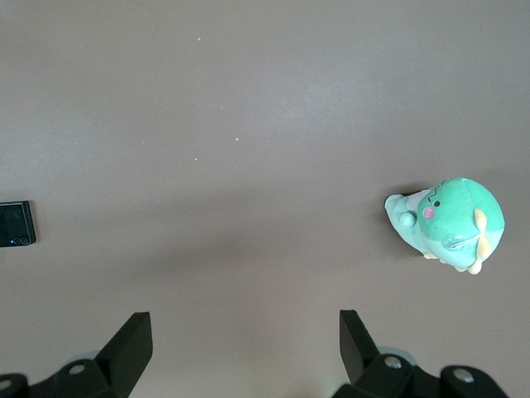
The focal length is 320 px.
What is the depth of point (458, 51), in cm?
53.2
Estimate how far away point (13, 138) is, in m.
0.575
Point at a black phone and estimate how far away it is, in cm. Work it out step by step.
Position in the image: (17, 231)
Edges: (15, 201), (18, 245)
Size in the image = √((18 − 15)² + (245 − 201)²) = 44 px
Physical size ≈ 8.6 cm
Depth = focal length × physical size ÷ size in the image = 320 × 8.6 ÷ 44 = 62.5 cm
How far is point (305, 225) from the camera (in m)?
0.596
